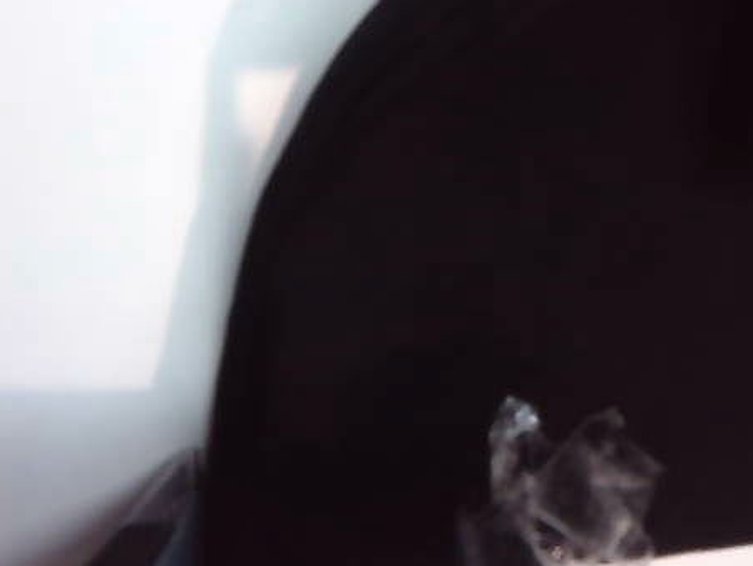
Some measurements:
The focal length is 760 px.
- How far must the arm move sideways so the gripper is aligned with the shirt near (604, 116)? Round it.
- 0.04 m to the right
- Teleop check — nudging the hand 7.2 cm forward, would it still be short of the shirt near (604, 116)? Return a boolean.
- false
